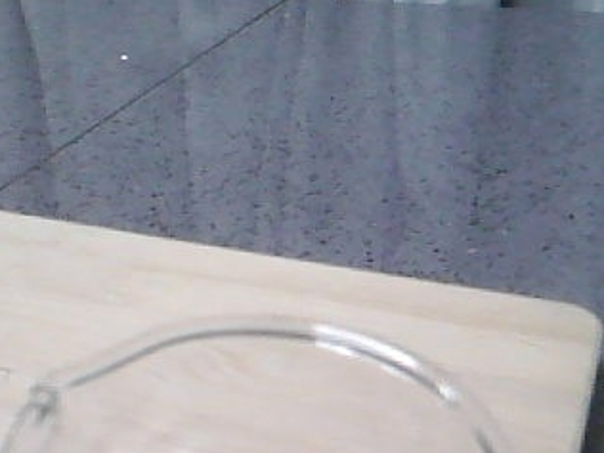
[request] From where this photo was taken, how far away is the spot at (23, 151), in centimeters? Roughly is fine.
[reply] 36 cm
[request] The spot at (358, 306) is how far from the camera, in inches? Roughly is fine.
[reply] 9 in
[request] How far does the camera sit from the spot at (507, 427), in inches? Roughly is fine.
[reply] 7 in
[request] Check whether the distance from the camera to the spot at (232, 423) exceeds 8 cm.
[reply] yes
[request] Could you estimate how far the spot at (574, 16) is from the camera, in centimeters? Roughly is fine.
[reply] 50 cm
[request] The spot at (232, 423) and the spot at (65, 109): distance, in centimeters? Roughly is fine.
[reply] 31 cm
